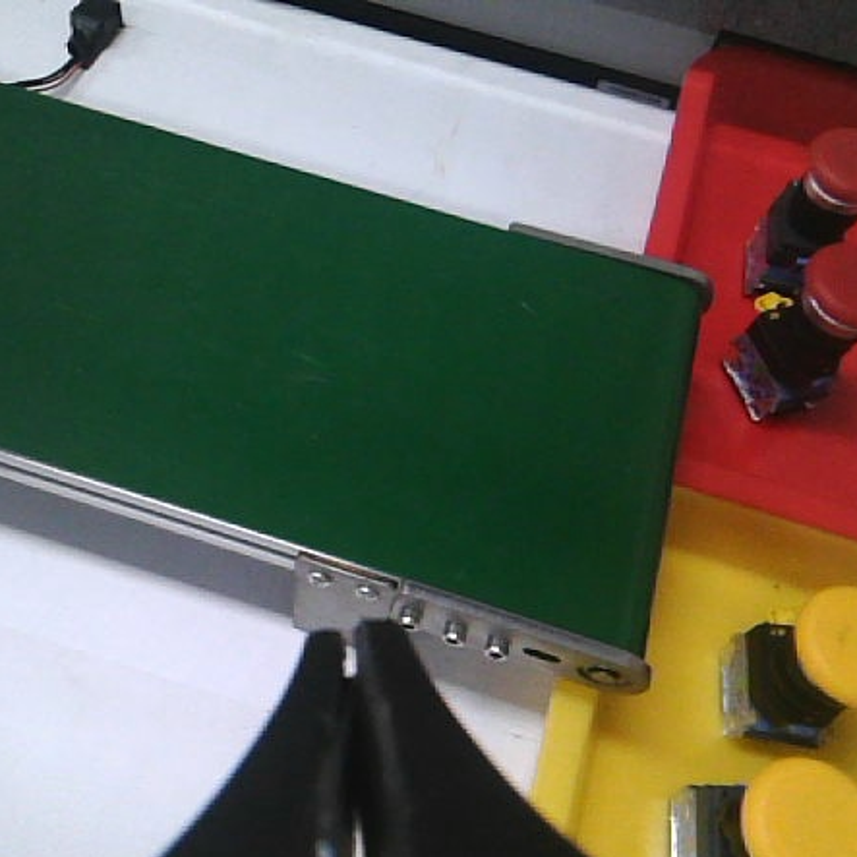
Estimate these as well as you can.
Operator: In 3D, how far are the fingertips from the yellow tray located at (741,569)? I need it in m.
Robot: 0.300
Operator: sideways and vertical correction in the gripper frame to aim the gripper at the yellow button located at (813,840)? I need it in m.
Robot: right: 0.122, down: 0.121
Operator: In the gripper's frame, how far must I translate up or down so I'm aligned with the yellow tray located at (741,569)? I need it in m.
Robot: down: 0.107
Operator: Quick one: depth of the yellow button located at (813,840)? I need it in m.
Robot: 0.259
